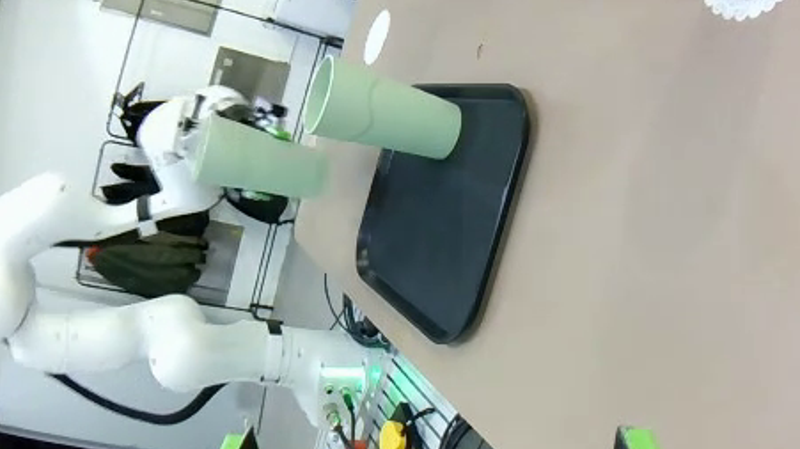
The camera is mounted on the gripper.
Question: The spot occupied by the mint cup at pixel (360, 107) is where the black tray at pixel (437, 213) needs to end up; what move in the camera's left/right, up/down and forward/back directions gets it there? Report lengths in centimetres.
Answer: 7.8 cm left / 10.1 cm up / 8.0 cm back.

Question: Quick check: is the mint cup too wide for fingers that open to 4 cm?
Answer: Yes.

